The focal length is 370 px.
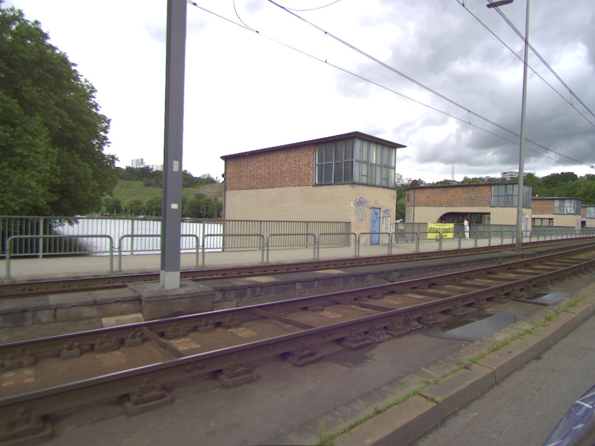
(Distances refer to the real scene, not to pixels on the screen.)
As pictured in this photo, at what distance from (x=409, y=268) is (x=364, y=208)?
10.2 meters

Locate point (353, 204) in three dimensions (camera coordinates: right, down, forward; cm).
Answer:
(281, -90, 1851)

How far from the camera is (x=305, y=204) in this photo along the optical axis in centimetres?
2099

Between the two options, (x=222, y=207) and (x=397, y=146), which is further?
(x=222, y=207)

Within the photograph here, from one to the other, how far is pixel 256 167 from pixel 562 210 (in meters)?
55.1

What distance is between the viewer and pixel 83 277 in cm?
853

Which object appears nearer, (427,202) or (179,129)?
(179,129)

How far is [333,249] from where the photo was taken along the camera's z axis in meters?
16.0

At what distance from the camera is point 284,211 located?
22271 mm

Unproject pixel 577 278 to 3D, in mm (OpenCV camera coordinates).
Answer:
(6981, 1329, 9333)

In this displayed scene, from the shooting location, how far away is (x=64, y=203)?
4984 cm

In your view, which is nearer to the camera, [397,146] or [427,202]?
[397,146]

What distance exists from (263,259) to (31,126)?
23870mm

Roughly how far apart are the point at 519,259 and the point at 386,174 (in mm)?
8730

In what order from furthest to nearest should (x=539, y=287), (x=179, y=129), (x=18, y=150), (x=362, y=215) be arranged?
1. (x=18, y=150)
2. (x=362, y=215)
3. (x=539, y=287)
4. (x=179, y=129)

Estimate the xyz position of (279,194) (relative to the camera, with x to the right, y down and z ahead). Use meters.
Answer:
(-1.07, -1.71, 22.58)

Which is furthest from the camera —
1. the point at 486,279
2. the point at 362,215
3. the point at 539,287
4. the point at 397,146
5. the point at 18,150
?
the point at 18,150

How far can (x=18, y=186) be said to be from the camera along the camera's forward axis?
23.3 meters

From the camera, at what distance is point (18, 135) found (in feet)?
95.5

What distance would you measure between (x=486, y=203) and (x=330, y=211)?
27.4 metres

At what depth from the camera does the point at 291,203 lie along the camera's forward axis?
2183 cm

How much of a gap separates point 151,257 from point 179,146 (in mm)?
7055

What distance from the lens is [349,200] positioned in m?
18.7
